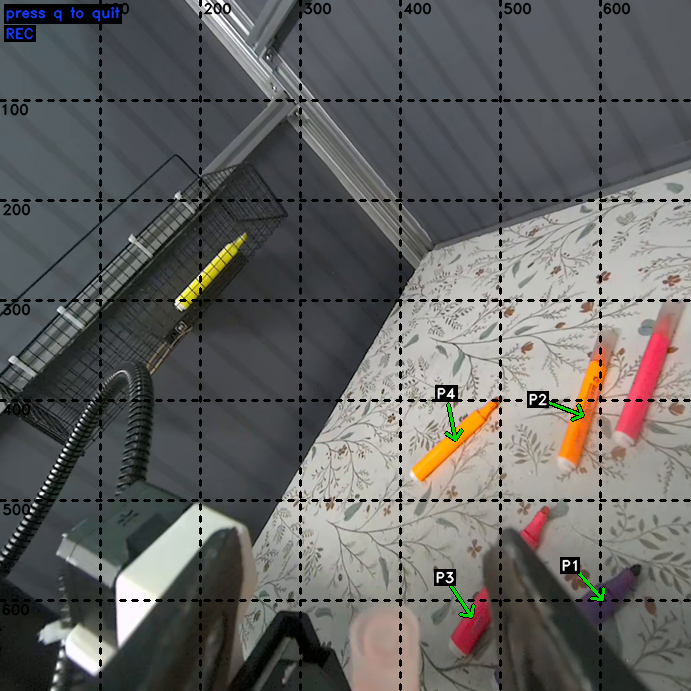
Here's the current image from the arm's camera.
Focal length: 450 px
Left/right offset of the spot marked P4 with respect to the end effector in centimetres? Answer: Right 9.8cm.
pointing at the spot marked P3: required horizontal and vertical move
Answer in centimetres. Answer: Right 8.2cm, down 26.8cm.
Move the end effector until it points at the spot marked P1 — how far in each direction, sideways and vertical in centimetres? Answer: Right 15.3cm, down 20.4cm.
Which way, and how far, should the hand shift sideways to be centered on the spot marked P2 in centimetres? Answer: Right 18.8cm.
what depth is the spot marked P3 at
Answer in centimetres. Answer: 34.1cm.
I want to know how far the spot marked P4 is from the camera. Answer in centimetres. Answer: 47.9cm.
